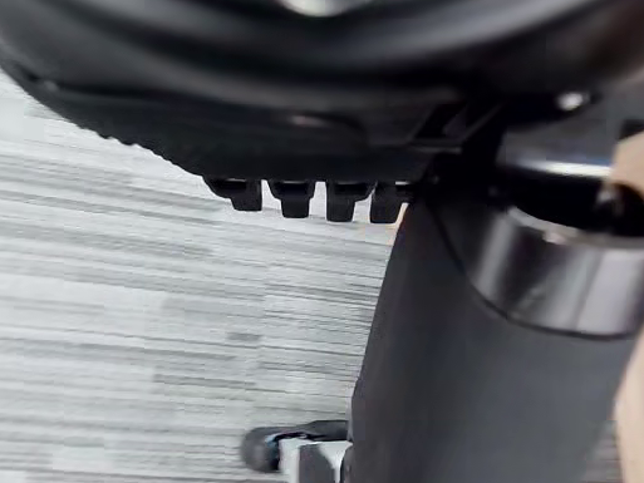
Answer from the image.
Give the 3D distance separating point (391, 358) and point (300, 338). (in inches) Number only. 21
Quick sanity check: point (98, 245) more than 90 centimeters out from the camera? no
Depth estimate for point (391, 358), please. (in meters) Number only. 0.06
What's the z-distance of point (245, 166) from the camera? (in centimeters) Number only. 7
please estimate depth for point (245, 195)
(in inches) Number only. 4
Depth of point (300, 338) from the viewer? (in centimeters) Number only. 57
